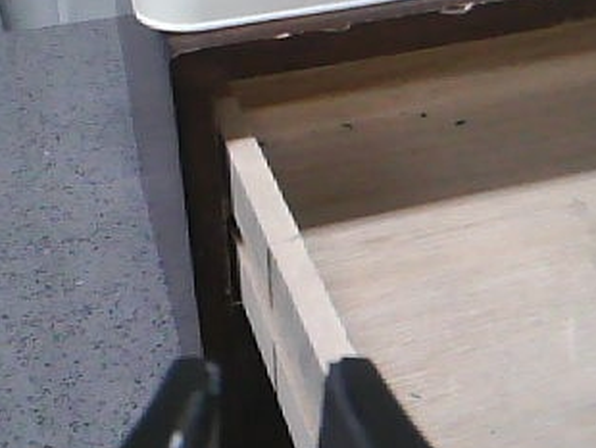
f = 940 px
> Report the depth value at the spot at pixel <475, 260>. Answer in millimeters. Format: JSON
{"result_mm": 311}
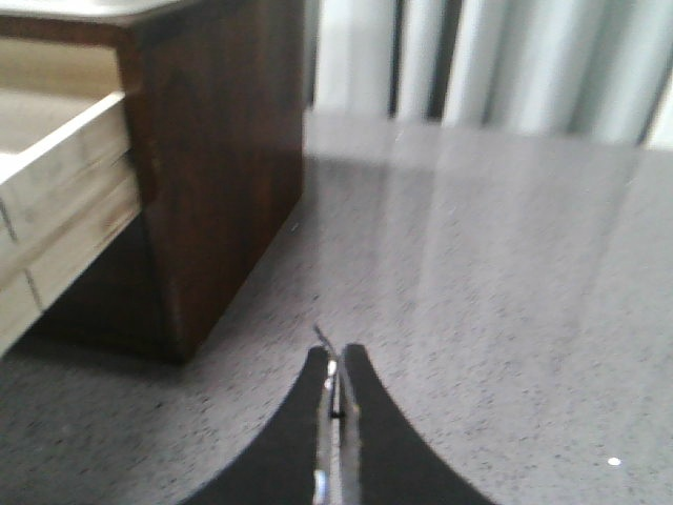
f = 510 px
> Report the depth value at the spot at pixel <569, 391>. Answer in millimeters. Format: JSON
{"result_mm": 325}
